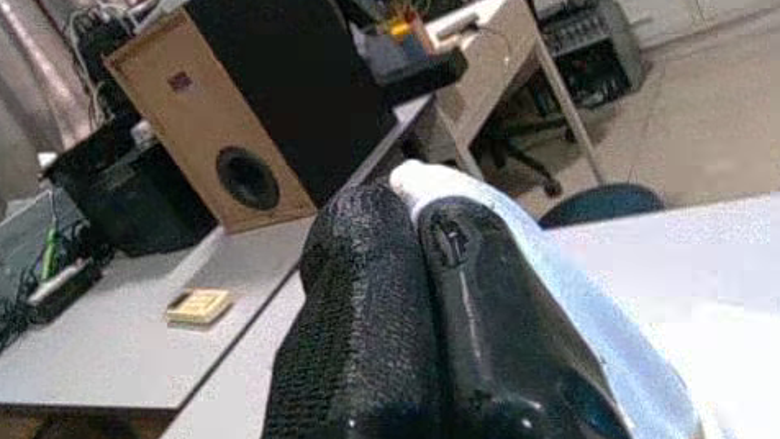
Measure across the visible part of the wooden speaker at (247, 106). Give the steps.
Actual size: about 32.5 cm
Edges: (174, 158), (348, 35)
Size in the image = sqrt((348 - 174)^2 + (158 - 35)^2) = 213 px
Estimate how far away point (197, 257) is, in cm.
101.1
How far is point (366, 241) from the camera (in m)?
0.073
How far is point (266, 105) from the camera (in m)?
0.885
